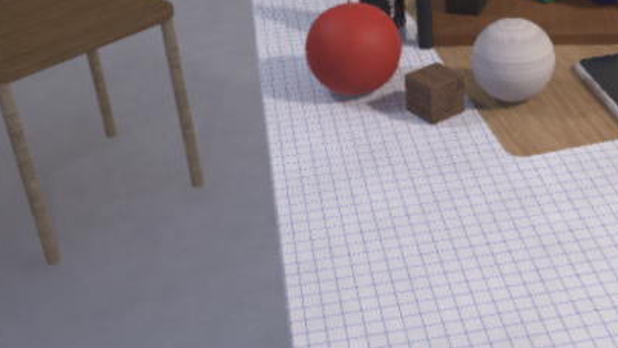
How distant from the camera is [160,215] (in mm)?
2237

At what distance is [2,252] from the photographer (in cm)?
218.3

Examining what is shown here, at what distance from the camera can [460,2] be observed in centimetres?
88.3

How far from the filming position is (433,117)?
0.74 m

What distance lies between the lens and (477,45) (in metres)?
0.74

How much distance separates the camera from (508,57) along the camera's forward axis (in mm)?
718

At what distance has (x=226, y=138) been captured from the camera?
2505 mm

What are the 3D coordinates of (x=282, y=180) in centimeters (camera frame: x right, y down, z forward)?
(-1.8, 0.4, 69.8)

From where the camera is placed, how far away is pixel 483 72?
2.406 feet

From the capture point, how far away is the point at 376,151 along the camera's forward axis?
71.8 centimetres
